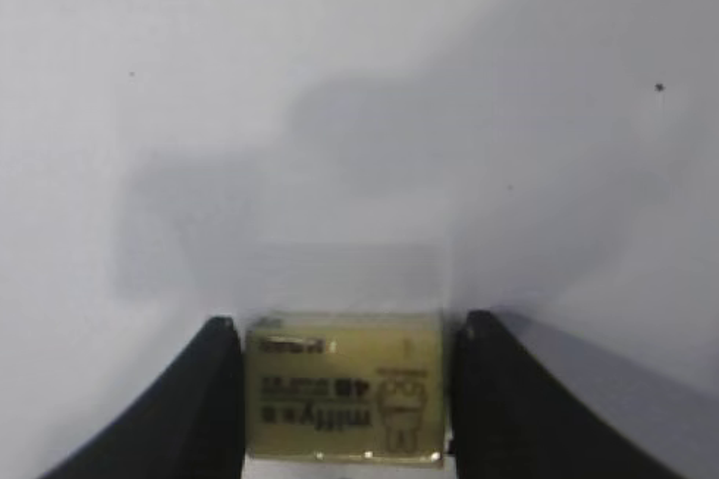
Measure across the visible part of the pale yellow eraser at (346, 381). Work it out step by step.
Physical span ≈ 2.2 cm
Opposite edges: (346, 315), (346, 460)
Span in the image = 460 - 315 = 145 px
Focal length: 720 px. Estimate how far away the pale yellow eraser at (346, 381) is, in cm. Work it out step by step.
Depth = focal length · physical span / span in the image = 720 · 2.2 / 145 = 10.9 cm
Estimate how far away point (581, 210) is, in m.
0.118
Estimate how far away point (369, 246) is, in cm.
12.4
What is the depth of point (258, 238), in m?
0.126
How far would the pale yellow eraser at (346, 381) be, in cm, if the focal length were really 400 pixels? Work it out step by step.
Depth = focal length · physical span / span in the image = 400 · 2.2 / 145 = 6.1 cm
